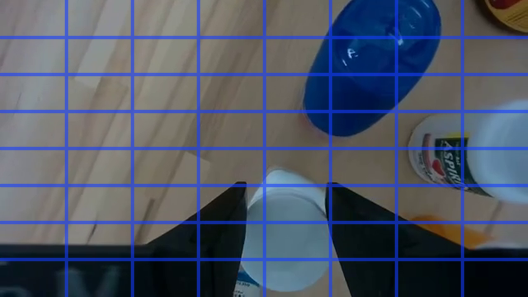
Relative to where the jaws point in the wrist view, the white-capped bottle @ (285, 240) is 1.6 cm down.
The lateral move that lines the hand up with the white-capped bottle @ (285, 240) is 0.2 cm to the left.
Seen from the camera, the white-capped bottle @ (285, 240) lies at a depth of 10.8 cm.
